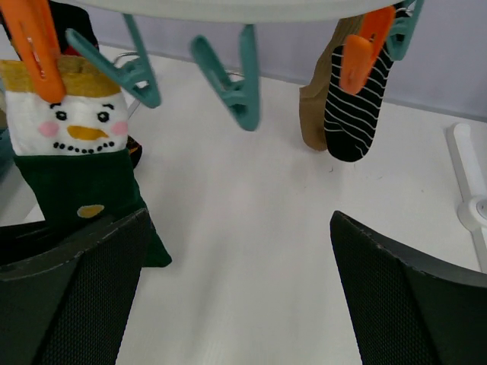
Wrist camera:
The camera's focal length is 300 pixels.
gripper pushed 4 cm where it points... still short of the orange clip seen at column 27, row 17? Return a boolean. True
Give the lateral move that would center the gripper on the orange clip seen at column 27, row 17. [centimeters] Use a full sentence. For the fingers to line up with the orange clip seen at column 27, row 17, the hand should shift 10.3 cm left.
